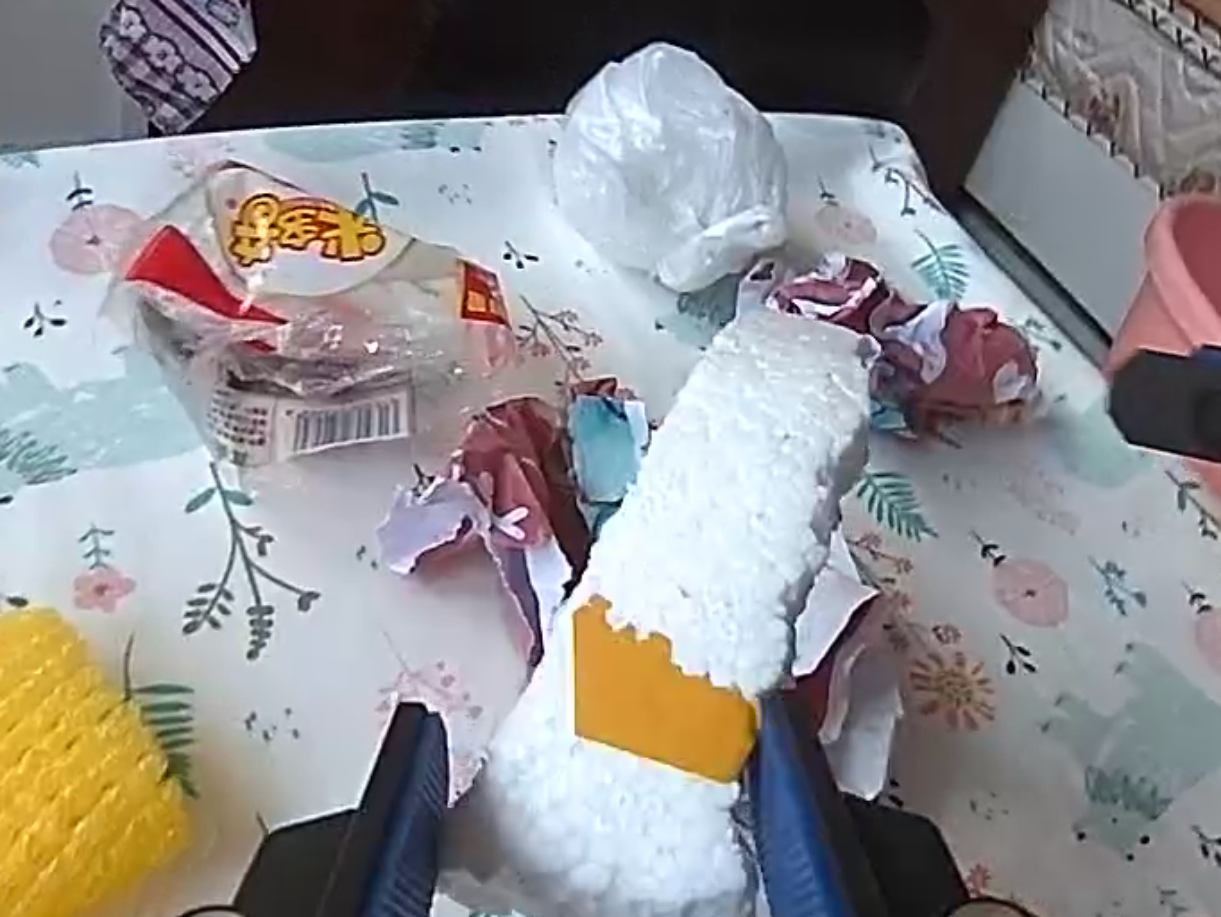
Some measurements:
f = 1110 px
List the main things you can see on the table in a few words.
White foam, crumpled paper, clear wrapper, white plastic bundle, yellow foam netting

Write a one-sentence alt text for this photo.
A gripper reaches over a floral-patterned table scattered with packaging waste, including a white foam piece, crumpled paper and plastic.

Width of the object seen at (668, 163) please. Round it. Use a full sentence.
For the object seen at (668, 163), the width is 6 centimetres.

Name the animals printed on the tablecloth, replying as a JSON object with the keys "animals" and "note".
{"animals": [], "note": "The tablecloth is printed with flowers, leaves and sprigs, and no animals are visible."}

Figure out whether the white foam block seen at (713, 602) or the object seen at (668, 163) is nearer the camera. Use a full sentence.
Comparing the object seen at (668, 163) with the white foam block seen at (713, 602), the nearer to the camera is the white foam block.

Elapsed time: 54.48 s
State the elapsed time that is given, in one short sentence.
The elapsed time is 54.48 s.

